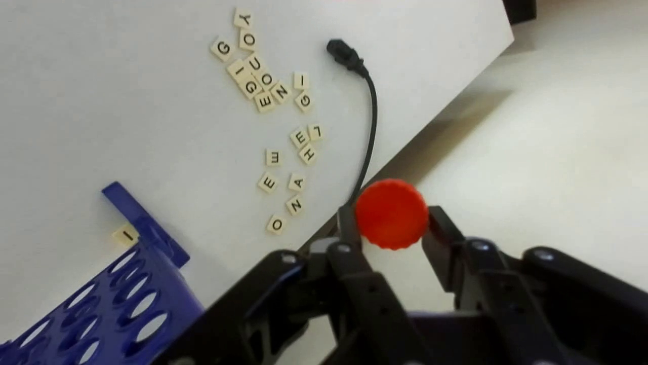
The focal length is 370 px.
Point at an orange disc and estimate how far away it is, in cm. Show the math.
Position in the image: (392, 217)
Opposite edges: (385, 179), (398, 248)
Size in pixels = √((398 - 385)² + (248 - 179)²) = 70 px
True size ≈ 2.9 cm
Depth = focal length × true size / size in pixels = 370 × 2.9 / 70 = 15.3 cm
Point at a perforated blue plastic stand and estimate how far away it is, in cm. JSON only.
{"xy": [93, 322], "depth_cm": 23.5}
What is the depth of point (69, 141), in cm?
30.8
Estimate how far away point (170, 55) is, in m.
0.340
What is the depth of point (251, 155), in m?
0.391
